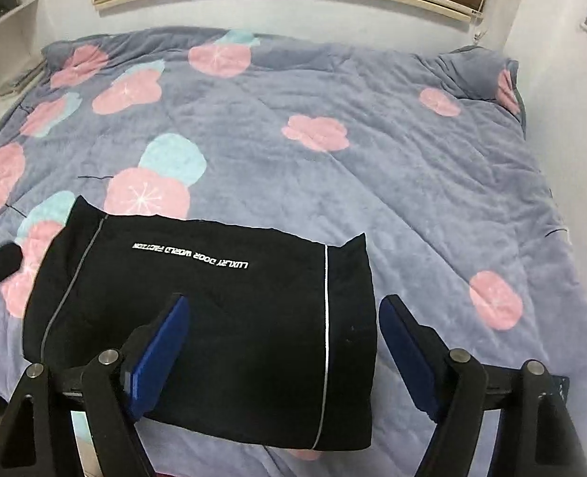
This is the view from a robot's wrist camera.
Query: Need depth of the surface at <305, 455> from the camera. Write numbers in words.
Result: Thirty centimetres.
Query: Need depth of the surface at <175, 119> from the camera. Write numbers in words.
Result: Sixty-one centimetres.
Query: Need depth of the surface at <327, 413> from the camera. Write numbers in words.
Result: Thirty centimetres.
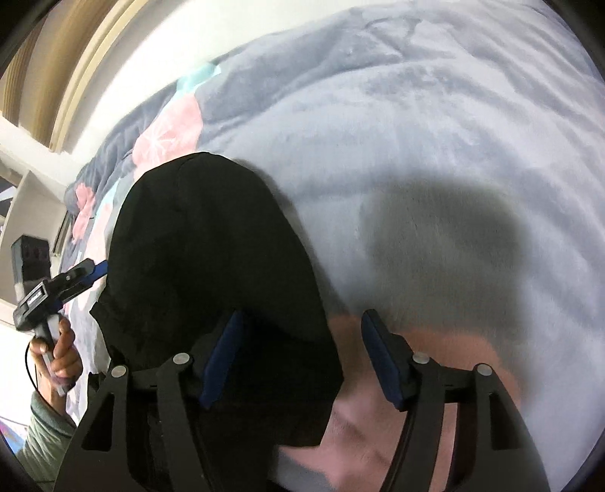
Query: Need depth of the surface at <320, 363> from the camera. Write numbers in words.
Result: Ten centimetres.
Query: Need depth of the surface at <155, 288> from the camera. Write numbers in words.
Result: Twelve centimetres.
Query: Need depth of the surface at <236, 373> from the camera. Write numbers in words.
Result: Ten centimetres.
